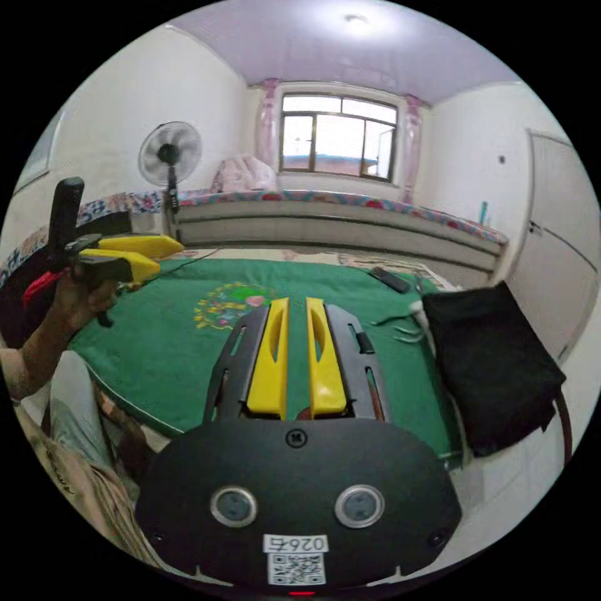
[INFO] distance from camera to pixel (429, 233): 153.2cm
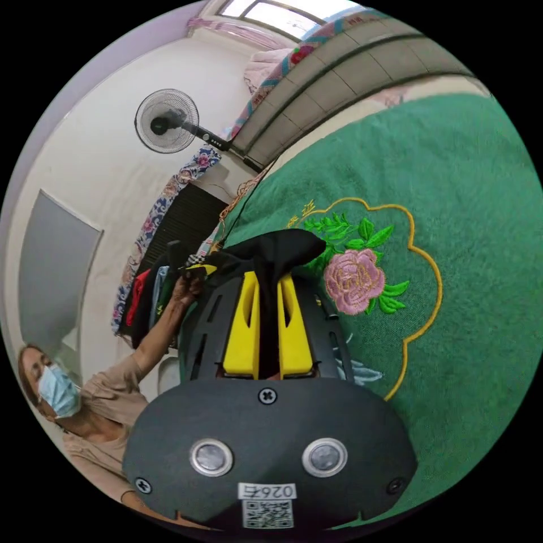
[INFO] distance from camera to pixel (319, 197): 27.6cm
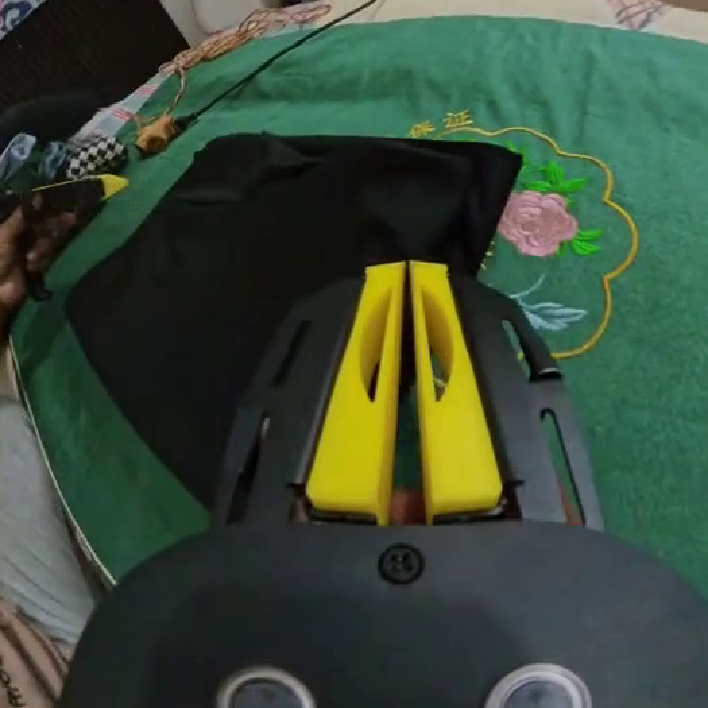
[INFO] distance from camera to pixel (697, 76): 23.8cm
